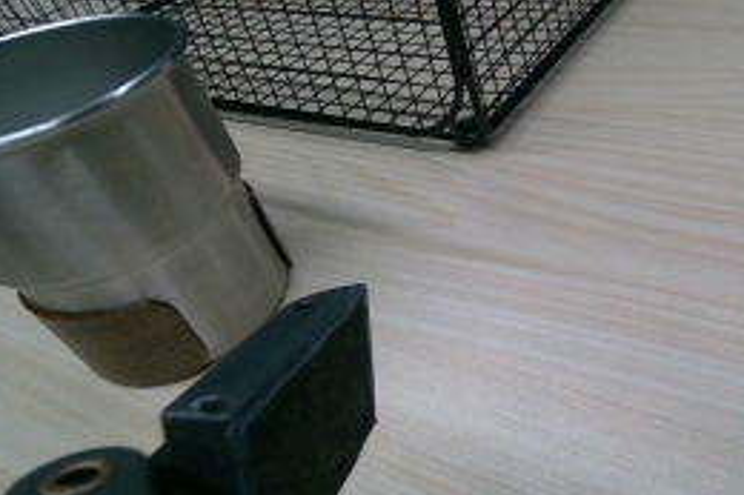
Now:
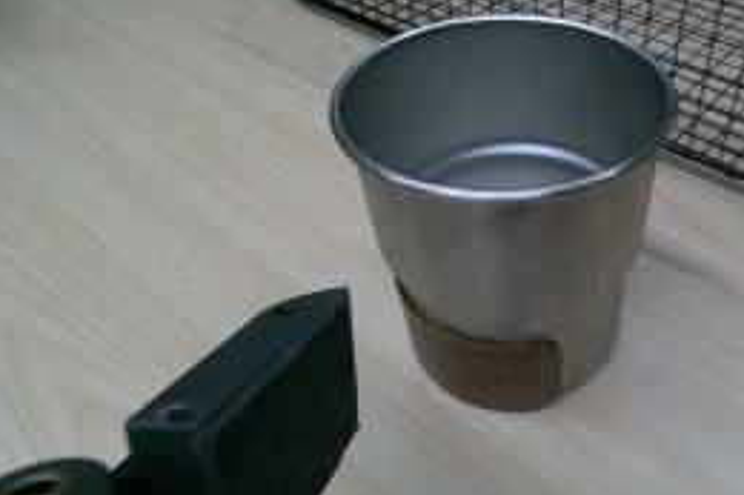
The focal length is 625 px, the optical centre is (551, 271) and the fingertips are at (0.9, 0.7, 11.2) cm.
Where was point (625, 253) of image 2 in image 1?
[208, 179]
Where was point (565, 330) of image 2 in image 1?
[167, 287]
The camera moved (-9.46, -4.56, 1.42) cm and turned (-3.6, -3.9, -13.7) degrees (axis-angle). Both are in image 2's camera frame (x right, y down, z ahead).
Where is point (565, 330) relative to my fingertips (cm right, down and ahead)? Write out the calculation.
Match in image 1: (167, 287)
Lens distortion: small
With the camera's turn undone = (167, 287) rotated by (3.6, 3.9, 13.7) degrees = (233, 165)
Parallax in x = 233 - 565 = -332 px
Pixels from centre = 233 - 551 = -318 px
Depth = (focal length * move right - pixels from centre * move ahead) / parallax = (625 * (-9.46) - (-318) * 1.42) / (-332) = (-5912.5 - (-451.56)) / (-332) = -5460.94 / (-332) = 16.4 cm
Right of the camera = (x - centre x) * depth / focal length = (565 - 551) * 16.4 / 625 = 0.4 cm
Down from the camera = (y - centre y) * depth / focal length = (330 - 271) * 16.4 / 625 = 1.5 cm
From the fingertips = (right, down, depth) - fingertips = (0.4, 1.5, 16.4) - (0.9, 0.7, 11.2) = (-0.5, 0.8, 5.2) cm
Is that point where the fingertips would close? no
